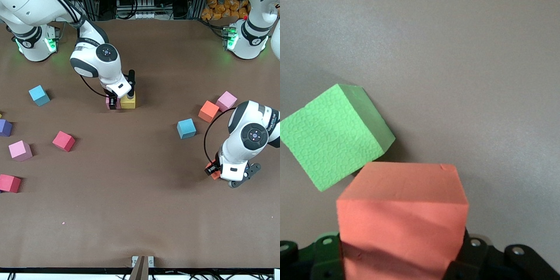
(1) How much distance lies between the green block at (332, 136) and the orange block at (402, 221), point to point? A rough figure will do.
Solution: ~0.09 m
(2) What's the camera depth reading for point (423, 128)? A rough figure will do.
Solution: ~0.22 m
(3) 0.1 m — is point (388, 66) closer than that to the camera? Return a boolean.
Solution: false
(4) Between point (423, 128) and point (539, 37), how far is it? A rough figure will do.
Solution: ~0.14 m
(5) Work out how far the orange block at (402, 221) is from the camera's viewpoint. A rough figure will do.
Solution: ~0.11 m
